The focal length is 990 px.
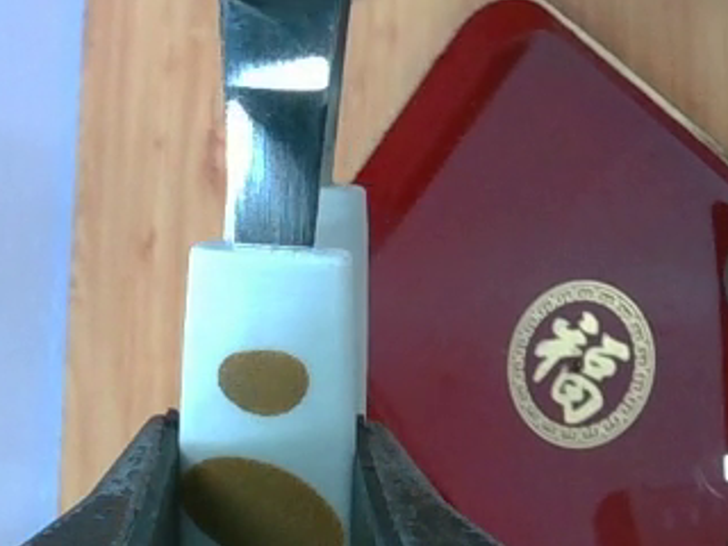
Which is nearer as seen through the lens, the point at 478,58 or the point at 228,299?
the point at 228,299

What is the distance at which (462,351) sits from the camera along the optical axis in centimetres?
36.9

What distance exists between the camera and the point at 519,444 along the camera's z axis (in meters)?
0.344

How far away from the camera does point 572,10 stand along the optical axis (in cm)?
36.3

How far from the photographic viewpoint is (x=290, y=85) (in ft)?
0.375

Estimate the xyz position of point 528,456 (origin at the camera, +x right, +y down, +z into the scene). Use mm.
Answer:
(56, 63, 341)

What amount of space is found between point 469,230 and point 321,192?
0.854ft

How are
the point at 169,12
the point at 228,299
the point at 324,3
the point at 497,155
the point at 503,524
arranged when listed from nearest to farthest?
1. the point at 324,3
2. the point at 228,299
3. the point at 503,524
4. the point at 497,155
5. the point at 169,12

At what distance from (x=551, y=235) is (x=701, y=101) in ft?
0.212

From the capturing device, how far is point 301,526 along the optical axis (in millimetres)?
122

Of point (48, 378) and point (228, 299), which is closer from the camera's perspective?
point (228, 299)

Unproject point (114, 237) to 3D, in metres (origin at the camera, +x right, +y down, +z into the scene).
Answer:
(-0.146, -0.021, 0.568)

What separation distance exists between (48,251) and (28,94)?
9.9 centimetres

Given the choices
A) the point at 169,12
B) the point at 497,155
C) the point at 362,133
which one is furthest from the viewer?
the point at 169,12

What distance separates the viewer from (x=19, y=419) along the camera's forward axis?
0.570 metres

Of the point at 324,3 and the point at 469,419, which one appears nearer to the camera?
the point at 324,3

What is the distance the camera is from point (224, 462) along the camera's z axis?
122 mm

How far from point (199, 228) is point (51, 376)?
0.522ft

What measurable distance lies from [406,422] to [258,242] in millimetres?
271

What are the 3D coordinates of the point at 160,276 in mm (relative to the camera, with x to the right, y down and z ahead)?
(-111, 2, 527)

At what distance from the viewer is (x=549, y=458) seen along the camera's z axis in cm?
33.5

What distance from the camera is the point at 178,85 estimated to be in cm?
54.4
